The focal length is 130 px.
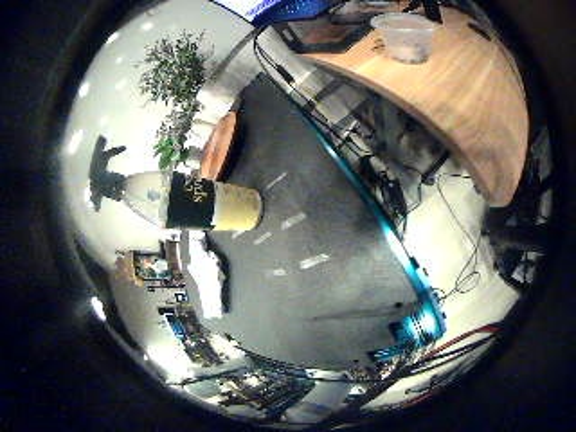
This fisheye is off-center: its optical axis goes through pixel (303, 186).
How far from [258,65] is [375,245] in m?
0.72

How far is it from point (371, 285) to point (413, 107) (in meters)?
0.24

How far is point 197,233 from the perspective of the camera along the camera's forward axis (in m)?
0.34

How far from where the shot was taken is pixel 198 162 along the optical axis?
47.0 cm

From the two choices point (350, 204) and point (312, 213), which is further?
point (312, 213)

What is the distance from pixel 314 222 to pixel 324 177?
0.204 feet

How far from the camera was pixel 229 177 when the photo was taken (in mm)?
338

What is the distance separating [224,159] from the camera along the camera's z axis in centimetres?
29.3

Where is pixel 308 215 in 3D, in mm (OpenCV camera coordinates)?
(2, 46, 182)

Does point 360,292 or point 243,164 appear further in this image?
point 243,164

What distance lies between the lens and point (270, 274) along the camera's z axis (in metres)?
0.19

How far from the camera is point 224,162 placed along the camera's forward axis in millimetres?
296

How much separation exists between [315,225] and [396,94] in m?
0.23

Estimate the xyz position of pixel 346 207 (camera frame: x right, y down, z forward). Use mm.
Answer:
(47, 32, 157)

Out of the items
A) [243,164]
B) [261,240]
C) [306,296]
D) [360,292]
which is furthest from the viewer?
[243,164]

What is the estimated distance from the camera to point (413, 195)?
68.1cm

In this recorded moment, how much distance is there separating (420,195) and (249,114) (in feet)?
3.04

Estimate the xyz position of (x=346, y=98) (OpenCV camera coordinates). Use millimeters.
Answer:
(261, -550, 786)

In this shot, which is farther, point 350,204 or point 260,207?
point 260,207

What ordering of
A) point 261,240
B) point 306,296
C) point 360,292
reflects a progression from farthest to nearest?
point 261,240, point 306,296, point 360,292

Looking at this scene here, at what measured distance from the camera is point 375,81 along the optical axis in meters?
0.18

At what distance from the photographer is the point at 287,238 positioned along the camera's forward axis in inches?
7.57

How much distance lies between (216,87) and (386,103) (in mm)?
543
